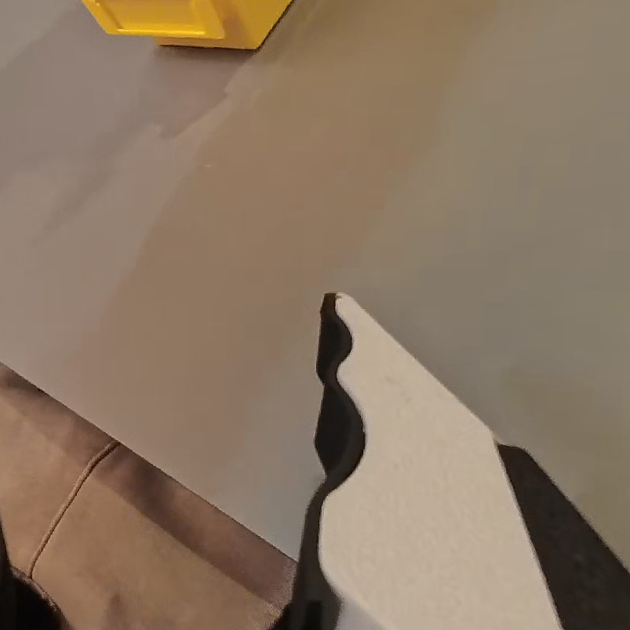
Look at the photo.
The distance from the camera to the surface at (106, 522) is 9.7 inches.
Looking through the camera, the surface at (617, 587) is about 3.1 inches away.
Taking depth into account, the surface at (617, 587) and the surface at (106, 522) are 8.5 inches apart.
The distance between the lens and the surface at (160, 0) is 12.4 inches.
Measured from the camera, the surface at (334, 340) is 5.0 inches away.
